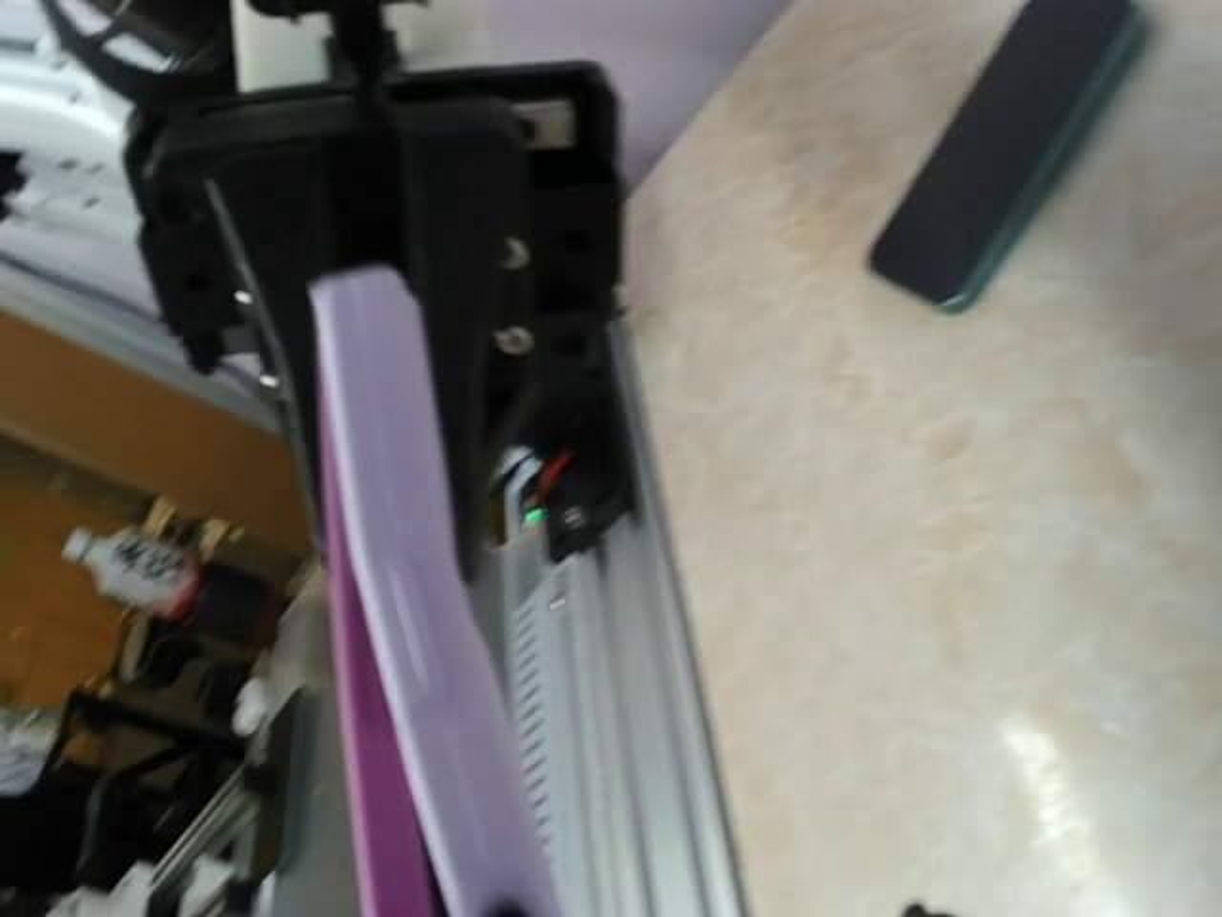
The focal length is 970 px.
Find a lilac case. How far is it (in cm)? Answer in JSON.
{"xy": [375, 381], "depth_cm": 12.5}
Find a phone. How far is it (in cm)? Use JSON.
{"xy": [1062, 58], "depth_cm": 34.7}
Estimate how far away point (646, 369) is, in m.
0.55
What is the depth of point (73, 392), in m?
1.49
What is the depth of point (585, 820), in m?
0.42
